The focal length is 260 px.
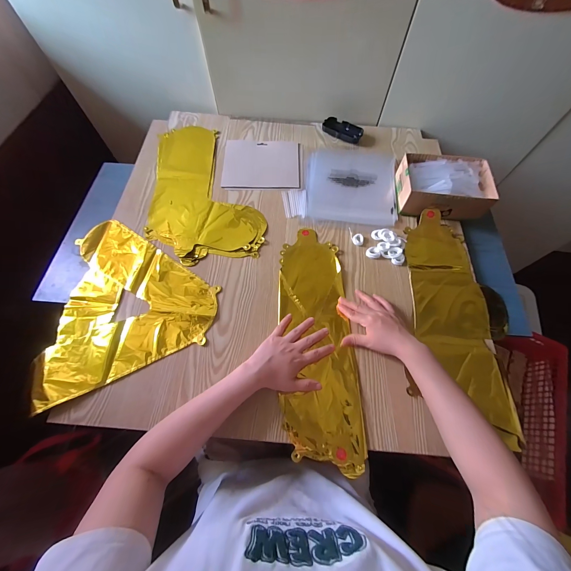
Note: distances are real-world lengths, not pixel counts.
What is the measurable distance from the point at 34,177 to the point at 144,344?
2.322ft

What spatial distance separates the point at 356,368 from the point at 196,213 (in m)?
0.48

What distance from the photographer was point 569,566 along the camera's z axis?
243mm

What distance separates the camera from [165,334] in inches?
19.31

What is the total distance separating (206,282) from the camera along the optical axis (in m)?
0.54

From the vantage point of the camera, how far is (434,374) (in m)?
0.40

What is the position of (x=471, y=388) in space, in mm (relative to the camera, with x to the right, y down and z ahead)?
(319, 177, 448)

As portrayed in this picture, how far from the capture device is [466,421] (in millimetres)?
355

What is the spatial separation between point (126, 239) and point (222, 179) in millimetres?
265

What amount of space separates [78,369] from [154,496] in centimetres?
26.9

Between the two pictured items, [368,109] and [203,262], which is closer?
[203,262]

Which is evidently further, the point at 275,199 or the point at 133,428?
the point at 275,199

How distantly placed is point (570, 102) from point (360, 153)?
1.745 feet

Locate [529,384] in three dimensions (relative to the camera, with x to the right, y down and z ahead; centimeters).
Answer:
(76.5, 31.0, 81.8)

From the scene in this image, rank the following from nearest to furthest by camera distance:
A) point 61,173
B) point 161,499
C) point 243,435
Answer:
point 161,499 → point 243,435 → point 61,173

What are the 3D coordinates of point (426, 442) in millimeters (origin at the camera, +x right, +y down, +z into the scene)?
(227, 252, 420)

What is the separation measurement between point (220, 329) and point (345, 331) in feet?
0.78

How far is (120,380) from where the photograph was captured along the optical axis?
0.46 m

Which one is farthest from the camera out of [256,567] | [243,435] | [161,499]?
[243,435]

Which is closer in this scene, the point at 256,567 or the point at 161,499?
the point at 256,567

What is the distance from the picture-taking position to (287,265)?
55.3 centimetres

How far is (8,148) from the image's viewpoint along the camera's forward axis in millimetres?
729

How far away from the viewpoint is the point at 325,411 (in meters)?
0.43
